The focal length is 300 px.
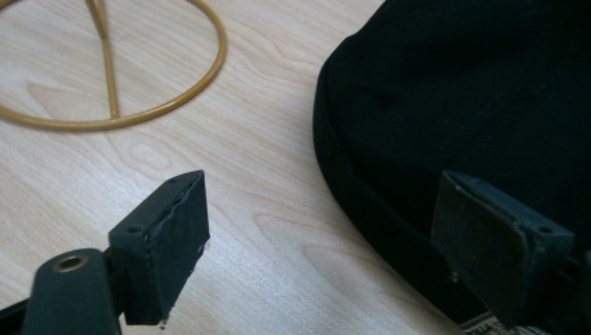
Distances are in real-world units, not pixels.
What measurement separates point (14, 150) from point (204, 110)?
96 millimetres

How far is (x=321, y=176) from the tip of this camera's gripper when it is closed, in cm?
5.9

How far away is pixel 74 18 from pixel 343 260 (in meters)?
0.241

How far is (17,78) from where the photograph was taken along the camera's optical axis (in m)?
0.175

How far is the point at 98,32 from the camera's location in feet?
0.666

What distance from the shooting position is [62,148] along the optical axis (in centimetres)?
15.7

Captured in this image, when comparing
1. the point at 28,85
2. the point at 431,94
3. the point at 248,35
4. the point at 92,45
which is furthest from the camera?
the point at 248,35

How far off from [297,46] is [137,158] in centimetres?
14.2

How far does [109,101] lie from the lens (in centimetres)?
17.5

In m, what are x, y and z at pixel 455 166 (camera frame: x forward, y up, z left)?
(0.098, 0.000, -0.052)

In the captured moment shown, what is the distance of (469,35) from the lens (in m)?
0.122

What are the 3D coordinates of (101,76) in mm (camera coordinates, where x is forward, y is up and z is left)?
(187, 57, 120)

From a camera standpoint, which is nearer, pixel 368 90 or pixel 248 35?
pixel 368 90

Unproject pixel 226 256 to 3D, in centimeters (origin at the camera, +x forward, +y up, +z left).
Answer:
(14.0, -4.1, 3.2)

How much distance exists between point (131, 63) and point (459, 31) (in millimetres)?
189

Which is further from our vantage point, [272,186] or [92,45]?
[92,45]

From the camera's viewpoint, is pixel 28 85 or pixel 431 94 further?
pixel 28 85

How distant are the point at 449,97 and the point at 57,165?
18.7cm

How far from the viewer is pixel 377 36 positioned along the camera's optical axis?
140mm

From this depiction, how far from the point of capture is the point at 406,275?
140mm

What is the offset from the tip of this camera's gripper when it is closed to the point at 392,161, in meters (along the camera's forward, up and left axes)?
(0.016, 0.009, -0.032)

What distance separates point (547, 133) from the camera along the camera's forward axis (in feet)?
0.362

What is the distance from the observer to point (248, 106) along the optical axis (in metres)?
0.191

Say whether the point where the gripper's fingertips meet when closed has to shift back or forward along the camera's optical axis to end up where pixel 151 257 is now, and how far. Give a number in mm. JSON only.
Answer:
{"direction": "back", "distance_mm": 50}

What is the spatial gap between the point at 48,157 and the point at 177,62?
0.095m

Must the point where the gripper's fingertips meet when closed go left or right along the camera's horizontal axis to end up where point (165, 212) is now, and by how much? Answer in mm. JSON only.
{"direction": "left", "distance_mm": 39}

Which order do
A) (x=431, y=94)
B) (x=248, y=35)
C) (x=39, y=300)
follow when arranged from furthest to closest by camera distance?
(x=248, y=35)
(x=431, y=94)
(x=39, y=300)
